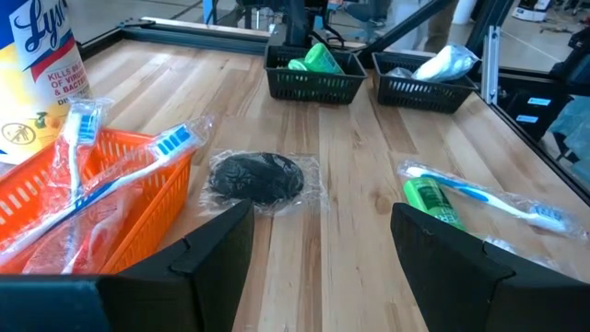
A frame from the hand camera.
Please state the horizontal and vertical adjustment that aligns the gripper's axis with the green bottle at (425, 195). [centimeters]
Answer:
Right: 11.6 cm / down: 7.0 cm
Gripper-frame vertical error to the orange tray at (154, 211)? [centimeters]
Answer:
Down: 4.5 cm
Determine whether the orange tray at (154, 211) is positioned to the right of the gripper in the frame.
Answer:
No
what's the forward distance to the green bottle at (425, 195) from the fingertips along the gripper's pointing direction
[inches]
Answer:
About 6.8 in
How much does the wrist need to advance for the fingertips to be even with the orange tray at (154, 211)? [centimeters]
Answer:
About 9.1 cm
